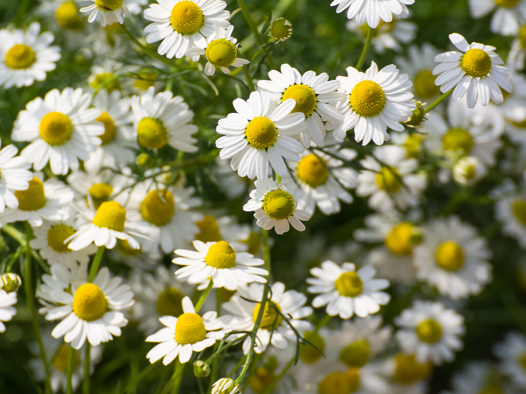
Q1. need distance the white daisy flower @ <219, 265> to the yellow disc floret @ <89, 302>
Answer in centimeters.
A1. 3.4 cm

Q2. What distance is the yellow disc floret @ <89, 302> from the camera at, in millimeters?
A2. 176 mm

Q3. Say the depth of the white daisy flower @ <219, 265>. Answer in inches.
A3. 6.6 in

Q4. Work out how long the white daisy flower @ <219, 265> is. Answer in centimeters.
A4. 2.1 cm

